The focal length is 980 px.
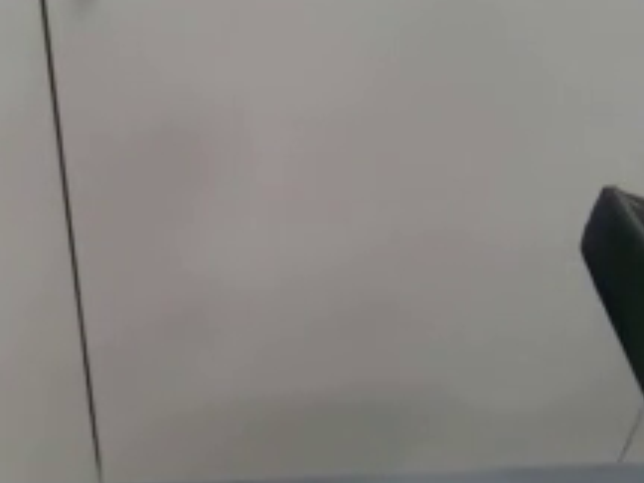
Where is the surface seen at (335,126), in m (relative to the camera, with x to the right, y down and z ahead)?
(0.004, -0.061, 0.535)

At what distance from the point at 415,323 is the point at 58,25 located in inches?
12.00

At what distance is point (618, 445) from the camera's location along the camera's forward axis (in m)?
0.77

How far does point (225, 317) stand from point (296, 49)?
0.633 ft

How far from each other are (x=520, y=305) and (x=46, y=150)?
31.9 centimetres

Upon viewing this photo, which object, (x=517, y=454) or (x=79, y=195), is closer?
(x=79, y=195)

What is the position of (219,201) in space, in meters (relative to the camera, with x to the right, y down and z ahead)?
(-0.061, -0.022, 0.554)

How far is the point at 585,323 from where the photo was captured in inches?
26.46

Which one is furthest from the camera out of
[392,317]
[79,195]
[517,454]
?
[517,454]

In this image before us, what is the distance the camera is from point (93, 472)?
0.70 metres

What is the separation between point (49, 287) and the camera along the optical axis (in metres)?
0.57

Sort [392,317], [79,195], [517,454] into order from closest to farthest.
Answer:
[79,195]
[392,317]
[517,454]

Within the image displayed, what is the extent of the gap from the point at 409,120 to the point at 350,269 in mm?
109

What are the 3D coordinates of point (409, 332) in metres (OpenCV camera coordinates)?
(0.054, 0.060, 0.651)

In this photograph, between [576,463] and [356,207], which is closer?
[356,207]

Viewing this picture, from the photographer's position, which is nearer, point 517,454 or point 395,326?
point 395,326

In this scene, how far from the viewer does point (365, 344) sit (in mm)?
653

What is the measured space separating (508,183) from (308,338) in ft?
0.53

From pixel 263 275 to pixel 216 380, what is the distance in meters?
0.10

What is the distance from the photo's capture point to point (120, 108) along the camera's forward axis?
504mm

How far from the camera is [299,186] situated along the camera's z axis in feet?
1.83

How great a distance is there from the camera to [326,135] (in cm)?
53.8

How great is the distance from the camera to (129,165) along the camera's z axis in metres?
0.53
